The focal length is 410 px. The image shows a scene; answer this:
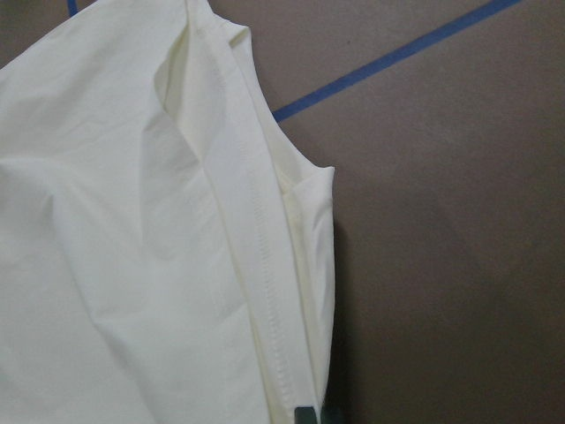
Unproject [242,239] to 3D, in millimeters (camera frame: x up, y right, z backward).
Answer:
(-20, -28, -273)

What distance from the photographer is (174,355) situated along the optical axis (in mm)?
289

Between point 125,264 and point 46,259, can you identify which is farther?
point 46,259

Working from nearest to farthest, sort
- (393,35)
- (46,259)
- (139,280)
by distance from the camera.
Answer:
1. (393,35)
2. (139,280)
3. (46,259)

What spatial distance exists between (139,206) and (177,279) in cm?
7.0

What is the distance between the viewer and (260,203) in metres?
0.267

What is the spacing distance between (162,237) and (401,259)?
6.94 inches

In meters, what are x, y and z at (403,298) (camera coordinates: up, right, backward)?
(-0.051, 0.070, -0.238)

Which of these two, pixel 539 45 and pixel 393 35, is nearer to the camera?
pixel 539 45

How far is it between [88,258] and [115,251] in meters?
0.023

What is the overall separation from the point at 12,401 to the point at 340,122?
331 mm

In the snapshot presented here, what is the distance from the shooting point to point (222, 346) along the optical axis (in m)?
0.274

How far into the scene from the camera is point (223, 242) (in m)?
0.287

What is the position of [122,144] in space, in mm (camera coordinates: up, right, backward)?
(54, -133, -336)

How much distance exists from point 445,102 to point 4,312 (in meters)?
0.374

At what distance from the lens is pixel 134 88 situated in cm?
33.7

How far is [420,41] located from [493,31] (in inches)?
1.79

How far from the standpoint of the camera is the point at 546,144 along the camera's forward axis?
237mm

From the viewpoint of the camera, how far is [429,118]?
263 mm

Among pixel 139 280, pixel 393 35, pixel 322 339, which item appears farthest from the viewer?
pixel 139 280

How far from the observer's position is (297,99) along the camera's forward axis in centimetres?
29.7

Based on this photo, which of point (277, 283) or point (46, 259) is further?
point (46, 259)

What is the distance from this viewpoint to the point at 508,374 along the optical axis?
0.211 metres
